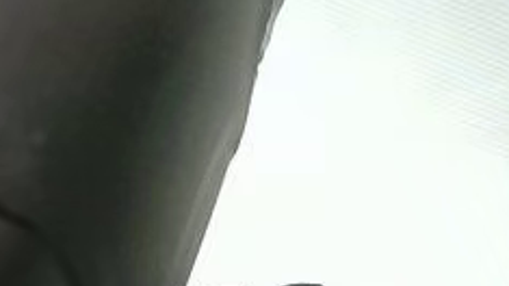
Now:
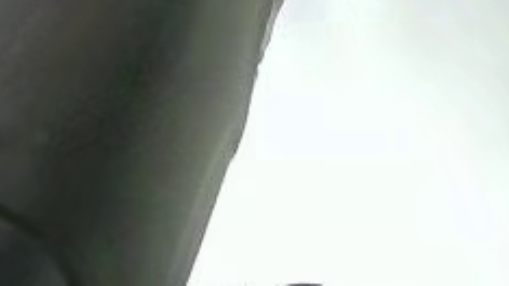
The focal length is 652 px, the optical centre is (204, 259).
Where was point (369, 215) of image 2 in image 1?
[352, 99]
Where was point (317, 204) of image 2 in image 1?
[292, 79]
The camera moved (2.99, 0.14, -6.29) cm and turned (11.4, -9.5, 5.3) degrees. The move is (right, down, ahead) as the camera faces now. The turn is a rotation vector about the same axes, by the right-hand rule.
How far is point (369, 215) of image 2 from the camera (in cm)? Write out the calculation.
Match in image 1: (352, 99)
Lens distortion: small
Without the rotation = (352, 99) rotated by (-11.4, 9.5, -5.3) degrees = (455, 209)
Parallax in x = 455 - 369 = 86 px
Pixels from centre = 455 - 204 = 251 px
Depth = (focal length * move right - pixels from centre * move ahead) / parallax = (652 * 2.99 - 251 * (-6.29)) / 86 = (1949.48 - (-1578.79)) / 86 = 3528.27 / 86 = 41.0 cm
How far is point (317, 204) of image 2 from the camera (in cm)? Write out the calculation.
Match in image 1: (292, 79)
Lens distortion: small
Without the rotation = (292, 79) rotated by (-11.4, 9.5, -5.3) degrees = (389, 197)
Parallax in x = 389 - 317 = 72 px
Pixels from centre = 389 - 204 = 185 px
Depth = (focal length * move right - pixels from centre * move ahead) / parallax = (652 * 2.99 - 185 * (-6.29)) / 72 = (1949.48 - (-1163.65)) / 72 = 3113.13 / 72 = 43.2 cm
